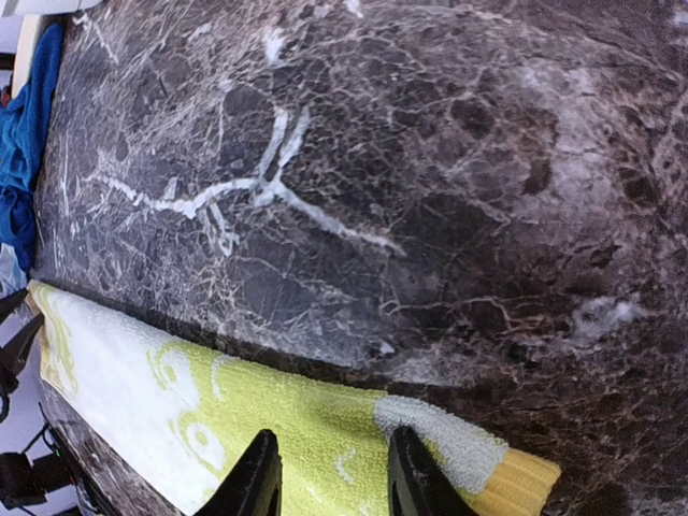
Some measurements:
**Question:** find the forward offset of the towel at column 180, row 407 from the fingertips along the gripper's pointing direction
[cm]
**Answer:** 4.4 cm

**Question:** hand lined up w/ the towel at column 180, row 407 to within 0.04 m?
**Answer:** no

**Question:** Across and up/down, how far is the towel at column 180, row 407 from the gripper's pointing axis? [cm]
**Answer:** 7.2 cm left / 4.0 cm down

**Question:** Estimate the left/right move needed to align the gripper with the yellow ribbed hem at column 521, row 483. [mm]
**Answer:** 47 mm right

